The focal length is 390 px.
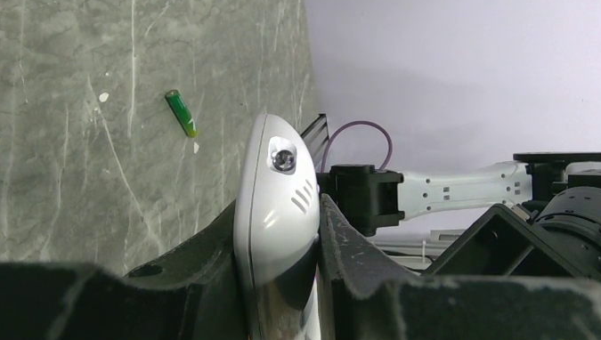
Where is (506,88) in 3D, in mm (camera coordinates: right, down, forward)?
(360, -143, 659)

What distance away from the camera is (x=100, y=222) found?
23.8 centimetres

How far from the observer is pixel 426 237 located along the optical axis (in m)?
0.817

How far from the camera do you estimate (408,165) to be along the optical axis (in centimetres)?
76.0

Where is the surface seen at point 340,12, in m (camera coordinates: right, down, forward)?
(0.073, -0.286, 0.686)

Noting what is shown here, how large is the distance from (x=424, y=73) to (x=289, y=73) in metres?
0.262

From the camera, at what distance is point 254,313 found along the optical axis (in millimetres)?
101

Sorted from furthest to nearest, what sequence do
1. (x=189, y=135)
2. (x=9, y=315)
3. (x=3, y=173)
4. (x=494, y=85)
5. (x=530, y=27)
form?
(x=494, y=85) > (x=530, y=27) > (x=189, y=135) > (x=3, y=173) > (x=9, y=315)

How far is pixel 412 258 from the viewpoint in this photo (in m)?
0.801

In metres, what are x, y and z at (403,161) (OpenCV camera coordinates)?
(0.205, -0.017, 0.761)

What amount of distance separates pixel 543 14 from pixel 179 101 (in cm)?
60.6

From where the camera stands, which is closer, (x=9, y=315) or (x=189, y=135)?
(x=9, y=315)

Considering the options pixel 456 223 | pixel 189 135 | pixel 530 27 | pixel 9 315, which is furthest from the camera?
pixel 456 223

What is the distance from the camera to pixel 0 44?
181 mm

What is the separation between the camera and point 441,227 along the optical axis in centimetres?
81.3

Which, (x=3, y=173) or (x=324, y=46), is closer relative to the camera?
(x=3, y=173)

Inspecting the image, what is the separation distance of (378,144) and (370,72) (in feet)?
0.471

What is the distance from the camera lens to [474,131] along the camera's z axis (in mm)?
701

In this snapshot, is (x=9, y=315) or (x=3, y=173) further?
(x=3, y=173)

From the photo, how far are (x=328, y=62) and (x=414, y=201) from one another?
0.357 meters

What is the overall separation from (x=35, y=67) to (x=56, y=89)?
0.015 m

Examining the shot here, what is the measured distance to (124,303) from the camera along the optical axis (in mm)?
43

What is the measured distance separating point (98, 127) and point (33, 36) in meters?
0.061
